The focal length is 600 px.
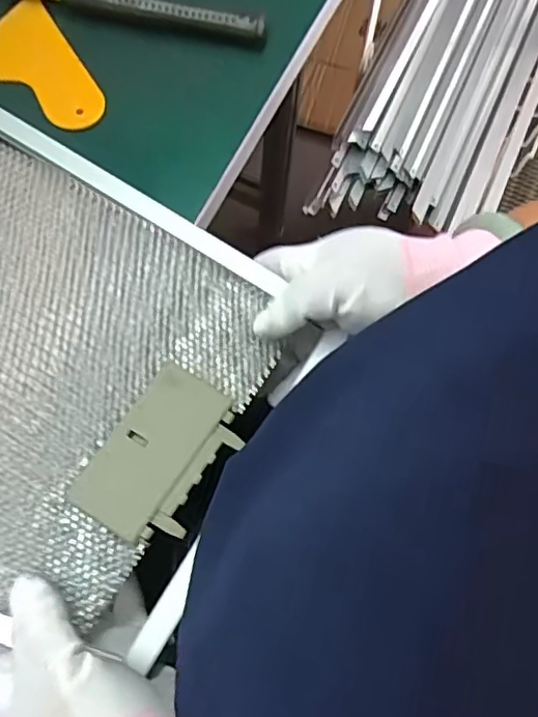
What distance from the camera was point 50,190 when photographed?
1.150 ft

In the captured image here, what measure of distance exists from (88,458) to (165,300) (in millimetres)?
93

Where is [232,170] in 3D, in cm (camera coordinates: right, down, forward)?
(-2.5, -12.7, 43.1)

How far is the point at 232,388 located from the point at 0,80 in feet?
0.880

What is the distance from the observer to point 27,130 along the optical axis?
0.360 meters

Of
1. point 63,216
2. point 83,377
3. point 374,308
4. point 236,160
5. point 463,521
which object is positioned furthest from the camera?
point 236,160

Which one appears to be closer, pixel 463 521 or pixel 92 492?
pixel 463 521

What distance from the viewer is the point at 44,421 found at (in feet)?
0.998

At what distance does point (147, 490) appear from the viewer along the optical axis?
0.289m

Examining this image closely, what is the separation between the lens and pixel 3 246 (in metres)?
0.345

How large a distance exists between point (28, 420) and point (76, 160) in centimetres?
15.1

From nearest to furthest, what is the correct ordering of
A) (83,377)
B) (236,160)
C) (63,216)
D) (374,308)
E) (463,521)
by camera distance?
(463,521) → (374,308) → (83,377) → (63,216) → (236,160)

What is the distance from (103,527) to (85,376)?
0.079 metres

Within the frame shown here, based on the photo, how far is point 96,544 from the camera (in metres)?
0.280

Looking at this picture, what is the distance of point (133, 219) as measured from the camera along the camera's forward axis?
342 millimetres

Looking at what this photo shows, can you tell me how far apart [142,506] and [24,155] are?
0.213 meters

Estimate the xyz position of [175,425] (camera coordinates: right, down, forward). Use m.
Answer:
(-0.047, 0.035, 0.302)

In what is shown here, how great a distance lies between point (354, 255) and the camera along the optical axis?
0.299 meters

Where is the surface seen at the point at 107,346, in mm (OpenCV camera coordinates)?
(-85, -5, 320)

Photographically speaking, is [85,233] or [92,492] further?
[85,233]

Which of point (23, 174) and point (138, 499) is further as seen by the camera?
point (23, 174)

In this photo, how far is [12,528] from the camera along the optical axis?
0.281 meters

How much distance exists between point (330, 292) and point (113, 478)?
0.137 m
